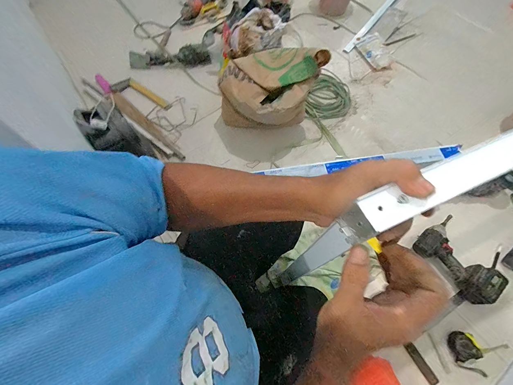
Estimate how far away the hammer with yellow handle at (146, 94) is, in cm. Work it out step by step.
Opposite edges: (111, 84), (171, 106)
True size ≈ 31.1 cm
Size in pixels = sqrt((171 - 111)^2 + (106 - 84)^2) = 64 px
Focal length ≈ 240 px
Depth = focal length * true size / size in pixels = 240 * 31.1 / 64 = 116.6 cm
